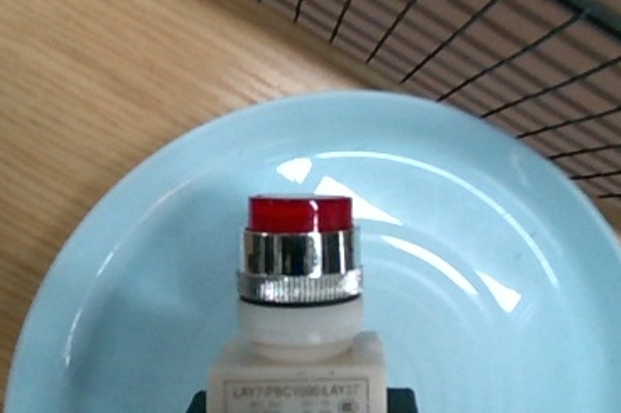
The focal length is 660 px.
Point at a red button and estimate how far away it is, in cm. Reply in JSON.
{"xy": [270, 214], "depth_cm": 14.2}
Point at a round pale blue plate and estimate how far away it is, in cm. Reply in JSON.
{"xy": [507, 312], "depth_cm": 20.8}
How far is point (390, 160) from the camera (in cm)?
20.1
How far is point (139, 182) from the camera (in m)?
0.17
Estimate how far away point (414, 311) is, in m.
0.20
